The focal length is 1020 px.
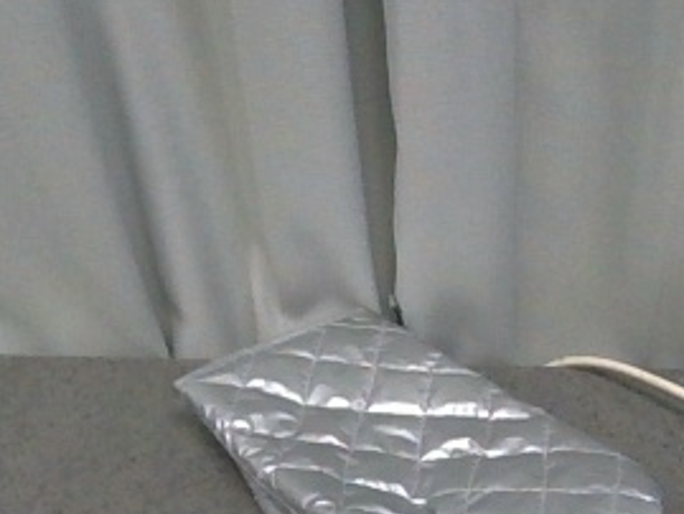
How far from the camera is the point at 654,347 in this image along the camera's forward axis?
67.1cm

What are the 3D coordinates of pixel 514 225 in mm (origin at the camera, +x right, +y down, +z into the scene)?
(107, -19, 630)

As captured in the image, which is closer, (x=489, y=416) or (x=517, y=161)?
(x=489, y=416)

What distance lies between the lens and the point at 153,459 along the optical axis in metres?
0.586

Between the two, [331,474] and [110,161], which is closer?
[331,474]

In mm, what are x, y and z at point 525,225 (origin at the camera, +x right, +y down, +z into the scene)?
(114, -19, 635)

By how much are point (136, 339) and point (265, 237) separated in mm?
118

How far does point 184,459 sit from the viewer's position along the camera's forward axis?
0.586 metres

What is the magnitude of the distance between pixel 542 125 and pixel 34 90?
0.297 m

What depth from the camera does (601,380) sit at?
66.4cm

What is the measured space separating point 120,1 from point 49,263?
0.568ft

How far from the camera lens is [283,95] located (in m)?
0.603

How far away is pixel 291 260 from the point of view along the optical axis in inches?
25.79

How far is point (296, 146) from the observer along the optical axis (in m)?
0.617

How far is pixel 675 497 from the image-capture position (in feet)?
1.814

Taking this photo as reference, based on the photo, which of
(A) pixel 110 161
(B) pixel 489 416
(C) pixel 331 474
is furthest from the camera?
(A) pixel 110 161

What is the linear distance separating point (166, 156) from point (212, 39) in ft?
0.250

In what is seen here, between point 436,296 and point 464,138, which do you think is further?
point 436,296

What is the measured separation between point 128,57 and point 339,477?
0.903 feet

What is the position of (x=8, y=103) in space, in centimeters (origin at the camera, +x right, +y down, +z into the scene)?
(-19.4, -8.8, 61.9)

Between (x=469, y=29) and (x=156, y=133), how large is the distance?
19.6 centimetres

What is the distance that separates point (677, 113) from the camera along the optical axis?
0.597m

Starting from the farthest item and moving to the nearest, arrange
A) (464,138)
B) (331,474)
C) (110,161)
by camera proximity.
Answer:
(110,161) → (464,138) → (331,474)
